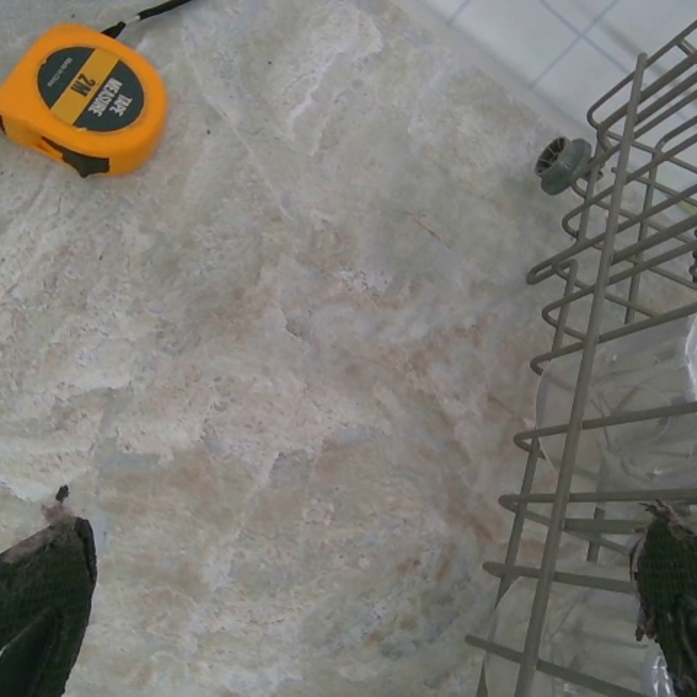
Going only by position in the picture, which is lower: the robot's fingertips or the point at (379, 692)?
The point at (379, 692) is lower in the picture.

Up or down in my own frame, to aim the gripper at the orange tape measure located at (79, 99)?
For pointing at the orange tape measure located at (79, 99), the required vertical shift in the gripper's frame is up.

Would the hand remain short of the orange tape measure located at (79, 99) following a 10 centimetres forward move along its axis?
Yep

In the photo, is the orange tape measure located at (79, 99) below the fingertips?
Nope.

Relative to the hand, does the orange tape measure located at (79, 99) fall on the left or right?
It's left for the orange tape measure located at (79, 99).

